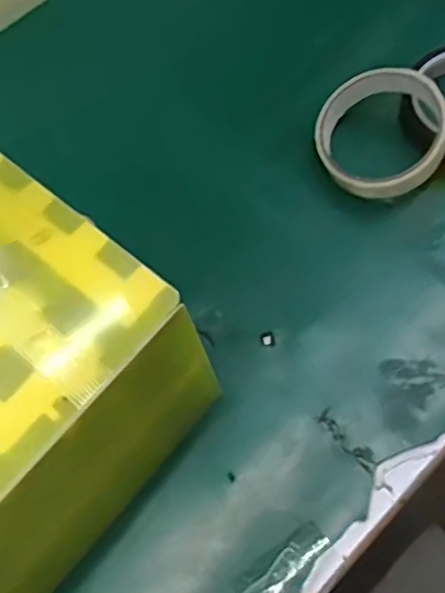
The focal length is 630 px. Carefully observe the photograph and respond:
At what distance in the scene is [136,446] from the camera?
1.047 ft

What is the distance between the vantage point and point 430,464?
1.190ft

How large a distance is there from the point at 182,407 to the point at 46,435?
10.4 cm

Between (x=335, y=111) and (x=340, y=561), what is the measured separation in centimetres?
29.0

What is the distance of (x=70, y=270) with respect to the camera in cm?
27.5

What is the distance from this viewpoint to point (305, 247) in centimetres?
42.9

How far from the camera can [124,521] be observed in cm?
36.4

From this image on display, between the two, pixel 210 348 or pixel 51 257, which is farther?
pixel 210 348

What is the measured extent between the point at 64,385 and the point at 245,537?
164 millimetres

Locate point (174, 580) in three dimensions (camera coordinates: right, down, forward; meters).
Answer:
(-0.027, 0.160, 0.352)

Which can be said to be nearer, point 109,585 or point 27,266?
point 27,266

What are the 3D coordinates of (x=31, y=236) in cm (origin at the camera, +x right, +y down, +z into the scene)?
(-8.4, -2.6, 28.4)

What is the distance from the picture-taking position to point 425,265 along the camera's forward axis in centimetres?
40.5

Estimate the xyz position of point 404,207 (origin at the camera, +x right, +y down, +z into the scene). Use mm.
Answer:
(124, -60, 425)

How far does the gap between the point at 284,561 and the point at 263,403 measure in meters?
0.092

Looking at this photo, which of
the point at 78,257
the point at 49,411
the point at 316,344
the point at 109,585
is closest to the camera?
the point at 49,411

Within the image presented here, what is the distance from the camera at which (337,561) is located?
1.141ft

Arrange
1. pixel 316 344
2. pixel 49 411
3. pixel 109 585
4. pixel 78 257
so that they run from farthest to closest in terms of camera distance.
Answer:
pixel 316 344, pixel 109 585, pixel 78 257, pixel 49 411

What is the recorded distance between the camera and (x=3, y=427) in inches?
9.87

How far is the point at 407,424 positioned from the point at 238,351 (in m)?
0.113

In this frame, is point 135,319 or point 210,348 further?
point 210,348

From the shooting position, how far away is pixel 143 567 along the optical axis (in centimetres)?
35.6

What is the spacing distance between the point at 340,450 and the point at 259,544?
2.81 inches
